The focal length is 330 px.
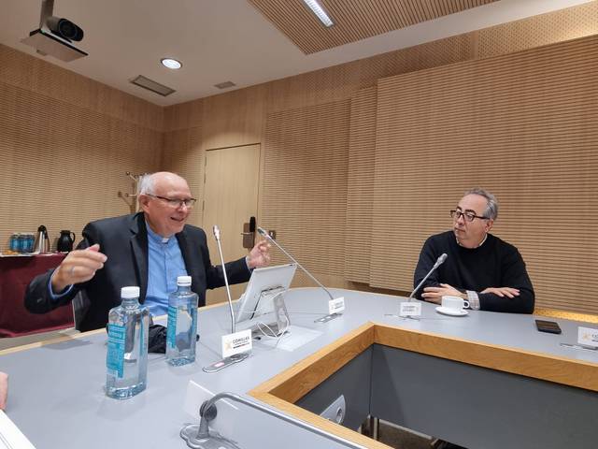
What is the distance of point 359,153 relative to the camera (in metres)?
3.26

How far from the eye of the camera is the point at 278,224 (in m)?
3.80

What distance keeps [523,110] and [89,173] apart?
14.9 ft

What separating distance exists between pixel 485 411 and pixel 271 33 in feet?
10.1

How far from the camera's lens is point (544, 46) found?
2428mm

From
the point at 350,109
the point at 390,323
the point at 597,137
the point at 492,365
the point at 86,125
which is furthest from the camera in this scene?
the point at 86,125

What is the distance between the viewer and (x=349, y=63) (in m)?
3.41

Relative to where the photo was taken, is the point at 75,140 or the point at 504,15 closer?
the point at 504,15

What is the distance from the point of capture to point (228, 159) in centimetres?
427

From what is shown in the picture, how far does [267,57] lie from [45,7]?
1799mm

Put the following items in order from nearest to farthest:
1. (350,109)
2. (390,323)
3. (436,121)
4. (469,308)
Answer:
(390,323) < (469,308) < (436,121) < (350,109)

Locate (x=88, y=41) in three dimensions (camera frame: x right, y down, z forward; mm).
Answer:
(-2013, -1745, 3168)

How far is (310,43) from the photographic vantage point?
9.57 ft

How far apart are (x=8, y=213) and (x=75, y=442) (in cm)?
387

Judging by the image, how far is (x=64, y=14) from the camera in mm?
2742

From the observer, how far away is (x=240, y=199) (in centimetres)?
416

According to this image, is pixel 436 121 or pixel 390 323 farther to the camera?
pixel 436 121

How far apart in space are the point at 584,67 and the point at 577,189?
33.6 inches

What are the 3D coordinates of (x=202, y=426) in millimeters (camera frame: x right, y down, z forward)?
(-179, 373, 614)

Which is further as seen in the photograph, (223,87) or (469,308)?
(223,87)

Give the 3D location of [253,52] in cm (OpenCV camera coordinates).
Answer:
(-45, -169, 327)

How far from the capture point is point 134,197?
454 centimetres

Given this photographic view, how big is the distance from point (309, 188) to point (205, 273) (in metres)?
1.96
